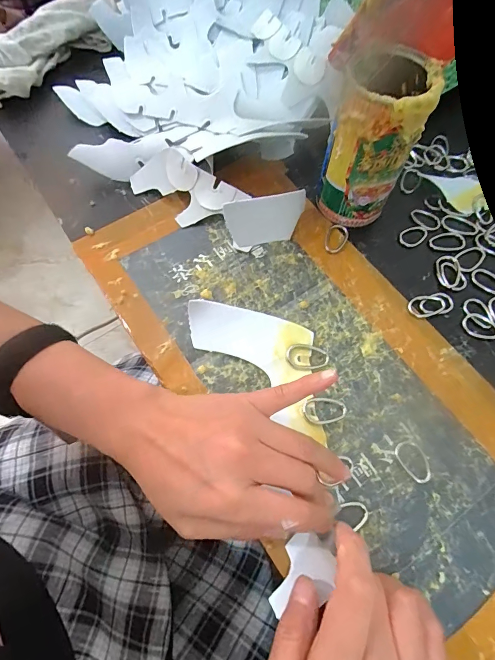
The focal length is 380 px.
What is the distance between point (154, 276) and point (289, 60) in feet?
0.901

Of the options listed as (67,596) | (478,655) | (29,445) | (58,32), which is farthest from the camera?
(58,32)

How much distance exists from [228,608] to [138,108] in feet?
1.677

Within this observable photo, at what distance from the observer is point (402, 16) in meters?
0.251

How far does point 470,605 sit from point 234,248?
308 millimetres

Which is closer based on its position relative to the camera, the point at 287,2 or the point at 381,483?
the point at 381,483

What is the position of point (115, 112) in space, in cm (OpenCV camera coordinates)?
(-14.2, -23.3, 40.4)

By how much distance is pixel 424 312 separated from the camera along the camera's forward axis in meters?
0.320

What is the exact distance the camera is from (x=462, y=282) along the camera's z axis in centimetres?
33.0

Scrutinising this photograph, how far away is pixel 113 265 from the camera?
337mm

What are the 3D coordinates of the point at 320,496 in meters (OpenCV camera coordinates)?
(0.045, 0.102, 0.231)

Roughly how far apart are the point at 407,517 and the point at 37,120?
529 millimetres

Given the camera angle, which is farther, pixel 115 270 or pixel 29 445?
pixel 29 445

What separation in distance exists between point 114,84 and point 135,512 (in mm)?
449

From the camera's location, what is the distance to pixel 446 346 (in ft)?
1.012

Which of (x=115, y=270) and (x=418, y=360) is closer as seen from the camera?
(x=418, y=360)

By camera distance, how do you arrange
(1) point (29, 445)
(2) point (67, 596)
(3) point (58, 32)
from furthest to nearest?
(3) point (58, 32), (1) point (29, 445), (2) point (67, 596)

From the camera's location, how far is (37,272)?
3.985 ft

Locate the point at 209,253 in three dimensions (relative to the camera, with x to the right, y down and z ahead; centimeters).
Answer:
(-3.5, -6.9, 34.1)

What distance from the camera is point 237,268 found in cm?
33.4

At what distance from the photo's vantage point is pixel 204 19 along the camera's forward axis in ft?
1.388

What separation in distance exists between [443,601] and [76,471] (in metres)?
0.313

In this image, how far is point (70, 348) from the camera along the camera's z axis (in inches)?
10.60
